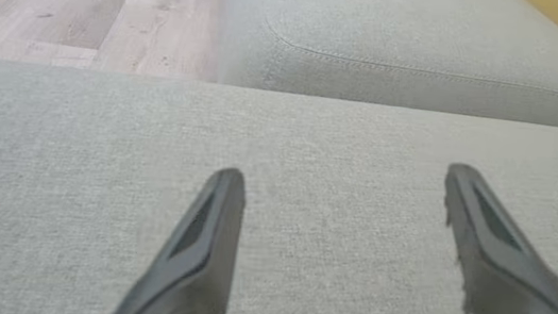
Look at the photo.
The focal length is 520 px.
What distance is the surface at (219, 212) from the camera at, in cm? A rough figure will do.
Roughly 9 cm.
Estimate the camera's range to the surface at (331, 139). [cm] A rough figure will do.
Roughly 34 cm.
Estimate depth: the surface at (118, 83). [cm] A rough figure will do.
Roughly 37 cm.
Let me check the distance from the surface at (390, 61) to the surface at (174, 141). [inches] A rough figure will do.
Roughly 14 in.
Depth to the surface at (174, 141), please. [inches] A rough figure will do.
Roughly 12 in.
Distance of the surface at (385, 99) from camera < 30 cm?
No.
